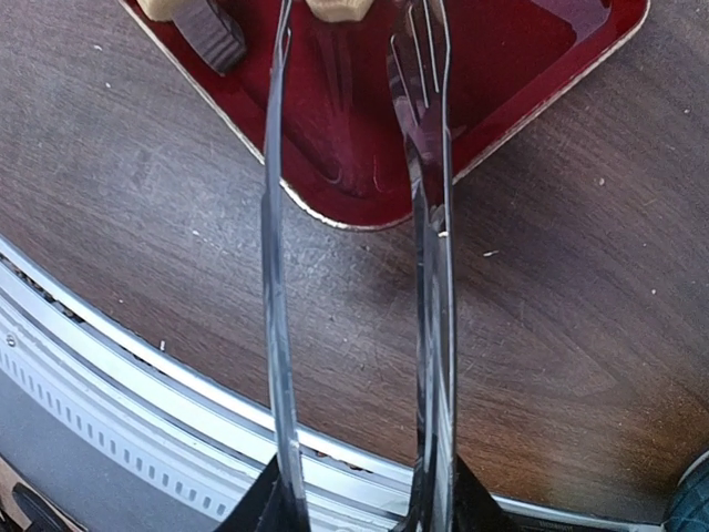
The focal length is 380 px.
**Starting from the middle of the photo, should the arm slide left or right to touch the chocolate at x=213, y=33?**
left

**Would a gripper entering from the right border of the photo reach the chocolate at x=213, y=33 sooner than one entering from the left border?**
no

